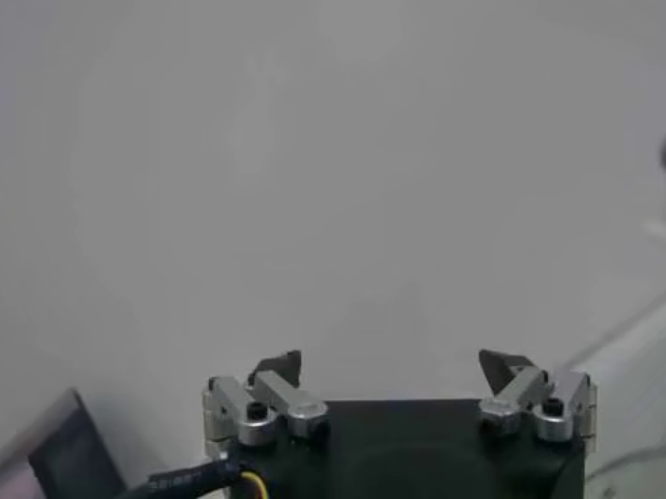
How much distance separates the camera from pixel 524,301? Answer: About 605 mm.
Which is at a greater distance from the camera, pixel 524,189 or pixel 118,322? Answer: That's pixel 118,322.
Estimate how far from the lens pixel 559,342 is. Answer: Somewhere near 599 mm.
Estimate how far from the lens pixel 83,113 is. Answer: About 732 mm.
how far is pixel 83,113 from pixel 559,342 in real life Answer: Estimated: 801 mm.
